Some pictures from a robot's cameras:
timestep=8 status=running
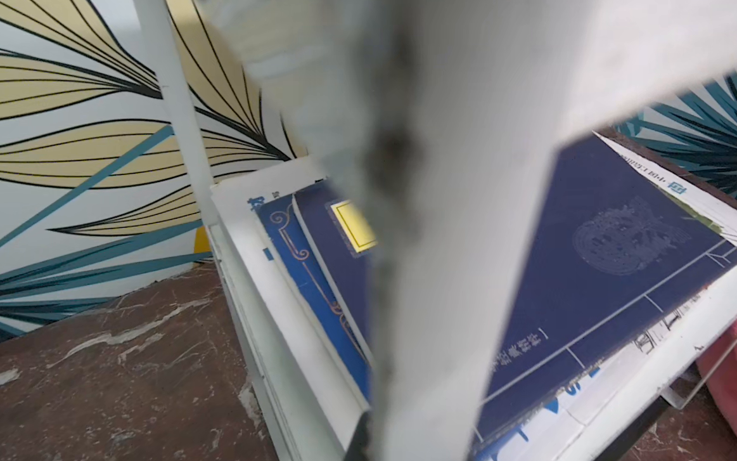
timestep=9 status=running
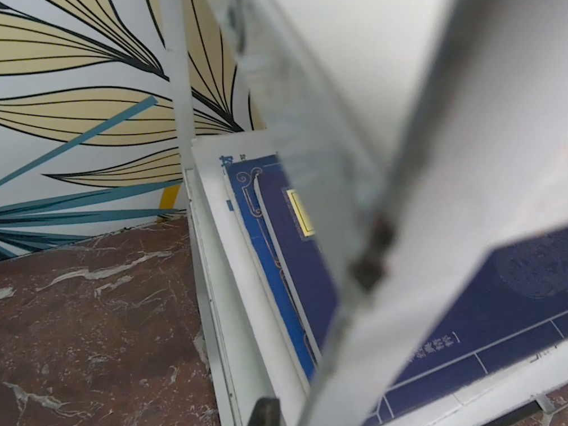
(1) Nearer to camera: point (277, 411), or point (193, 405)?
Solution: Point (277, 411).
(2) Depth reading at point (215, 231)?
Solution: 20.4cm.
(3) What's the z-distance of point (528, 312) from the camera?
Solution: 17.4cm.
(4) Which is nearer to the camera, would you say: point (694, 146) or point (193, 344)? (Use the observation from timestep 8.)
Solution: Point (193, 344).
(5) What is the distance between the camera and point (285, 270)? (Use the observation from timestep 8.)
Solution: 20.9cm.
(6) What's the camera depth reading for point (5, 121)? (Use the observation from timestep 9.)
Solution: 34.1cm.
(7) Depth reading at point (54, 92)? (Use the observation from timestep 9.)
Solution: 34.2cm.
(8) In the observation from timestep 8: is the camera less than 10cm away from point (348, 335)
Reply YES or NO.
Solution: NO.
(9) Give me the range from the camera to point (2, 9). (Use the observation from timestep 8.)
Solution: 29.9cm.
